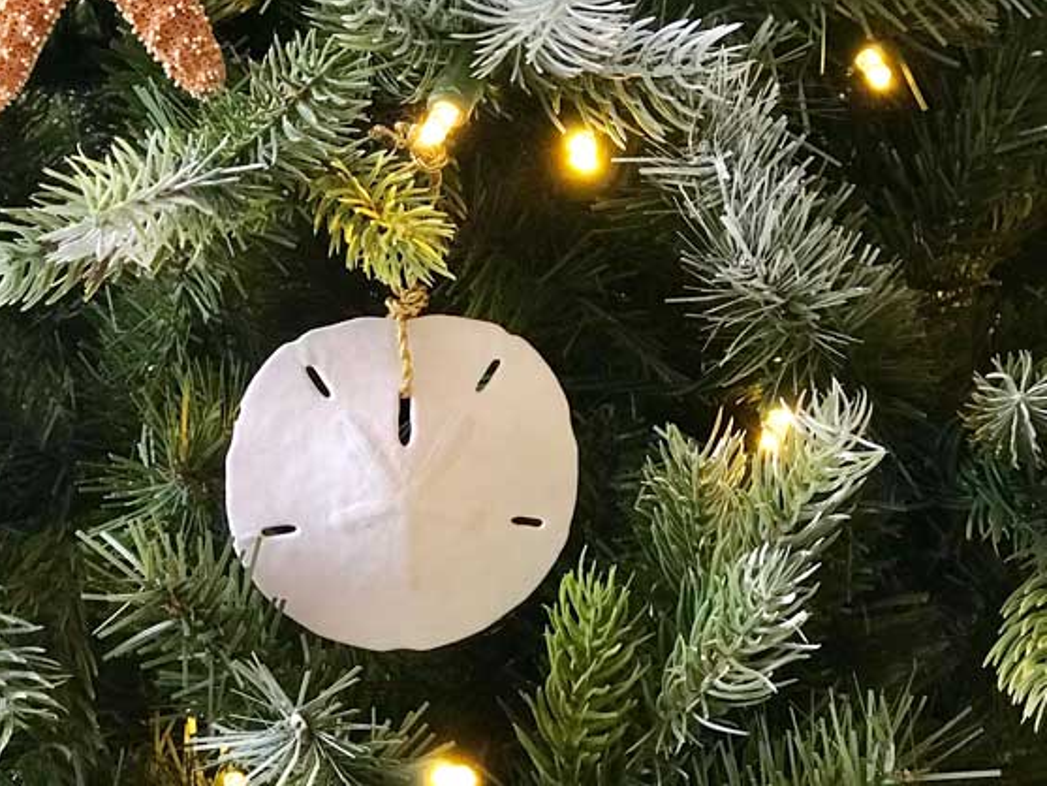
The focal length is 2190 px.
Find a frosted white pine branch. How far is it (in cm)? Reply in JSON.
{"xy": [769, 237], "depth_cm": 46.3}
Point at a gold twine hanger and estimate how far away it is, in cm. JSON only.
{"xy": [401, 320], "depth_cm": 47.6}
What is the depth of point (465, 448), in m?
0.473
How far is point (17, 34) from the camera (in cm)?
47.6
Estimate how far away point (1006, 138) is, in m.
0.500
